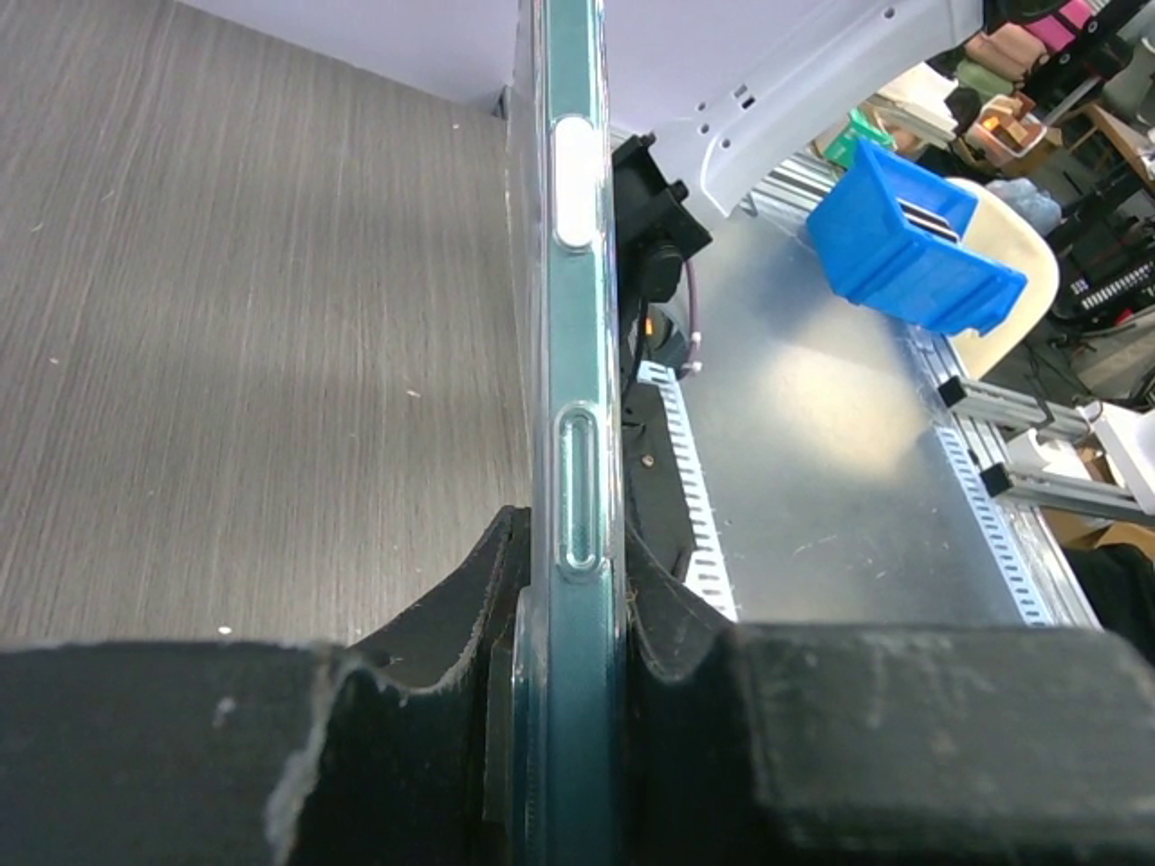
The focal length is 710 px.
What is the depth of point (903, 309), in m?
0.822
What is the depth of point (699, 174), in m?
0.441
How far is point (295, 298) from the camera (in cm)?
46.1
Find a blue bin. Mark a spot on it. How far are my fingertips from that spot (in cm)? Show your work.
Where the fingertips would meet: at (563, 523), depth ≈ 14.9 cm
Blue bin: at (885, 262), depth ≈ 75.3 cm
Forward = object depth - fingertip depth = 75.3 - 14.9 = 60.4 cm
Right of the fingertips ≈ 33.0 cm
Down from the fingertips ≈ -20.4 cm
Total distance = √(forward² + right² + down²) = √(60.4² + 33.0² + (-20.4)²) = 71.8 cm
